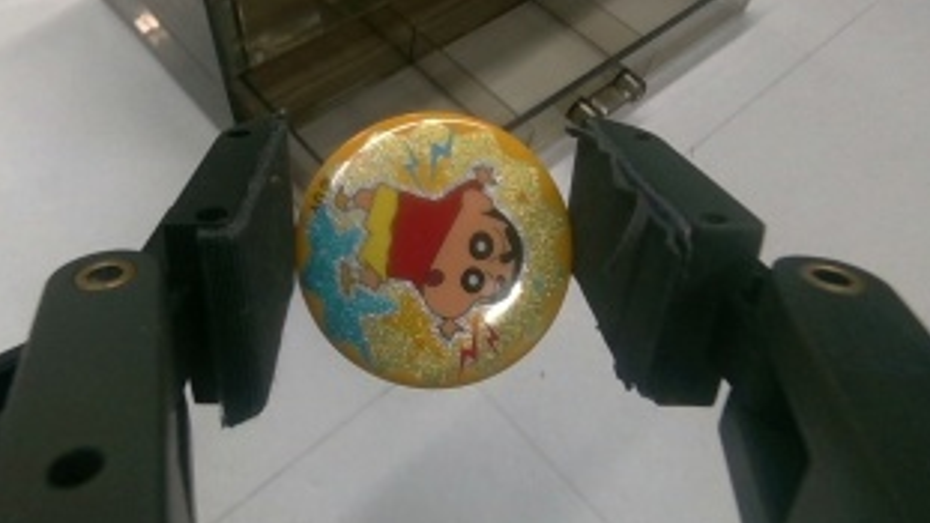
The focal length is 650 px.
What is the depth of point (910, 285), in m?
0.218
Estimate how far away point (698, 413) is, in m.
0.191
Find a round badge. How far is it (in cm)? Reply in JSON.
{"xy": [435, 219], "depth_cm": 9.7}
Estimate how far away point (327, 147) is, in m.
0.243
